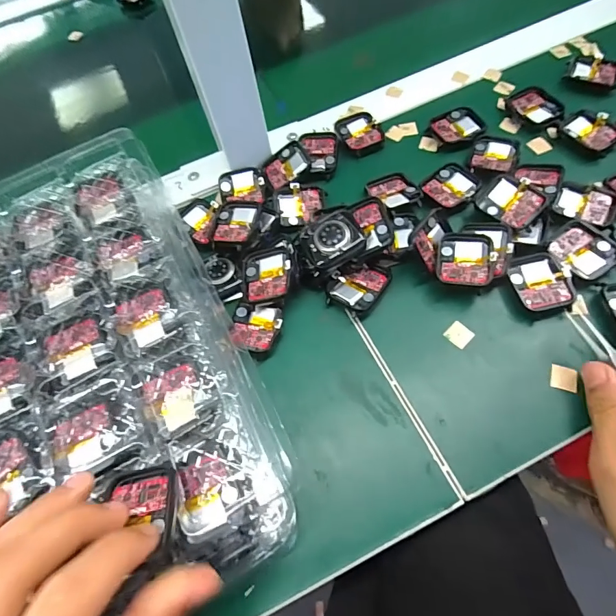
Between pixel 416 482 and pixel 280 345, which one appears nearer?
pixel 416 482

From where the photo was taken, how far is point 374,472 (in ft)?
0.790

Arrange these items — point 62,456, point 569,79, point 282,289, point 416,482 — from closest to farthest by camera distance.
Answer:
point 62,456 → point 416,482 → point 282,289 → point 569,79

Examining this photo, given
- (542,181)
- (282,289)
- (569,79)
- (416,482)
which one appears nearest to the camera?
(416,482)

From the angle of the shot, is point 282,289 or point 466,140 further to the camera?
point 466,140

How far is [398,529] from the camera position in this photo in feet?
0.745

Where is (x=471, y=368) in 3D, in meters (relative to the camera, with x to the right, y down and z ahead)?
(0.109, 0.040, 0.264)

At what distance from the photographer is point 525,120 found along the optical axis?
0.349 metres

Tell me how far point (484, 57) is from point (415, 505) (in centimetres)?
42.8

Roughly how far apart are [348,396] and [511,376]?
108mm

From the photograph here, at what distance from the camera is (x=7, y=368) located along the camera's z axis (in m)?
0.240

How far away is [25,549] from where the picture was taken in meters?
0.144

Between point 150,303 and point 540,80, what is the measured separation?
15.70 inches

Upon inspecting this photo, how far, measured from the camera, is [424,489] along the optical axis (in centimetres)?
23.3

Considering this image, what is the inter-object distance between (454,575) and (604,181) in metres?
0.324

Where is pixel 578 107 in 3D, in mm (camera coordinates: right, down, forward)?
(232, -172, 340)

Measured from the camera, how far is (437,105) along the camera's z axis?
37.4 cm

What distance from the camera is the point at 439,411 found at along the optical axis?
0.830ft

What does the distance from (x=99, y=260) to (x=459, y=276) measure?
0.804 feet

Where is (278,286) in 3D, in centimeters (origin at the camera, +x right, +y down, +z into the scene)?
(-2.1, -1.5, 27.8)

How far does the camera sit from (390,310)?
288 millimetres

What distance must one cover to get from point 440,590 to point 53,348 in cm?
32.5

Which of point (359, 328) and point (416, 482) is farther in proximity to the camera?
point (359, 328)
